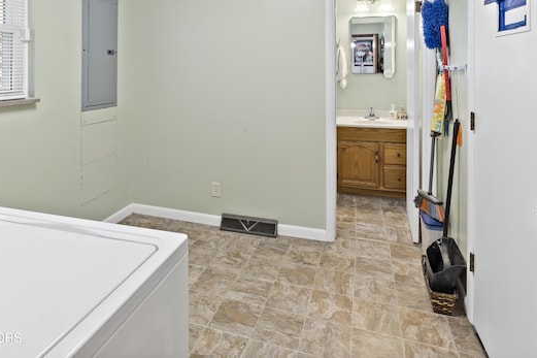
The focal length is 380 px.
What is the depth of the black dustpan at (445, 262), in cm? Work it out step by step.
Edge pixels: (445, 237), (445, 293)
True size ~ 32.5 cm
Size in pixels = 293 - 237 = 56 px
Depth = focal length * true size / size in pixels = 380 * 32.5 / 56 = 220.5 cm
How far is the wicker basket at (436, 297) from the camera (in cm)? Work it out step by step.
Edge pixels: (425, 256), (442, 314)
True size ~ 33.5 cm
Size in pixels = sqrt((442 - 425)**2 + (314 - 256)**2) = 60 px
Depth = focal length * true size / size in pixels = 380 * 33.5 / 60 = 212.2 cm
